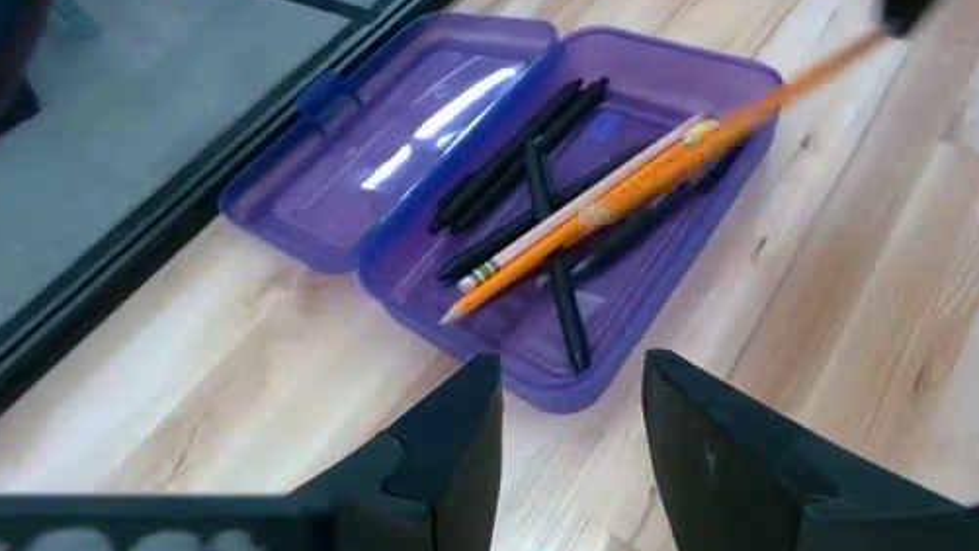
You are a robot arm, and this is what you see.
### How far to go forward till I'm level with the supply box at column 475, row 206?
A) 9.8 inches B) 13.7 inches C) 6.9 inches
A

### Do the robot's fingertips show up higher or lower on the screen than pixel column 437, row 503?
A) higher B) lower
A

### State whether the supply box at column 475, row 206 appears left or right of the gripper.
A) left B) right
A

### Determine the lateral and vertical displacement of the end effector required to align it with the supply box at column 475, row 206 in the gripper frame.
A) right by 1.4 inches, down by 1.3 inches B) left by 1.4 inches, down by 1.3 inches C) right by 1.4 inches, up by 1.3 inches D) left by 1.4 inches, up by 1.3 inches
B

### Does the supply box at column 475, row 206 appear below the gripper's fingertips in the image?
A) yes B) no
B

